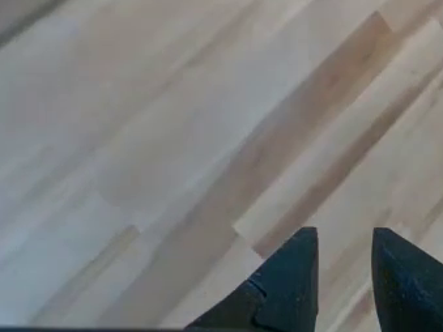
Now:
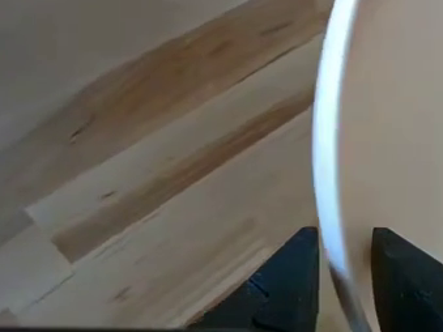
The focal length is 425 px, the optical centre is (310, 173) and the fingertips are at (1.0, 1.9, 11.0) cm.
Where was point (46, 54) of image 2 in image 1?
[227, 113]
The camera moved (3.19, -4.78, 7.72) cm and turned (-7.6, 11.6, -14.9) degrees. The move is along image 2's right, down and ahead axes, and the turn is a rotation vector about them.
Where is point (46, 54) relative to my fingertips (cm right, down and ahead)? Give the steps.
Match in image 1: (227, 113)
Lens distortion: small
Corrected for the turn = (227, 113) rotated by (7.6, -11.6, 14.9) degrees = (157, 16)
Disparity in x = 157 - 46 = 111 px
Pixels from centre = 157 - 310 = -153 px
Depth = (focal length * move right - pixels from centre * move ahead) / disparity = (425 * 3.19 - (-153) * 7.72) / 111 = (1355.75 - (-1181.16)) / 111 = 2536.91 / 111 = 22.9 cm
Right of the camera ≈ -14.5 cm
Down from the camera ≈ -6.5 cm
Offset = (right, down, depth) - fingertips = (-14.5, -6.5, 22.9) - (1.0, 1.9, 11.0) = (-15.5, -8.4, 11.9) cm
Would closing now pinch that exact spot? no
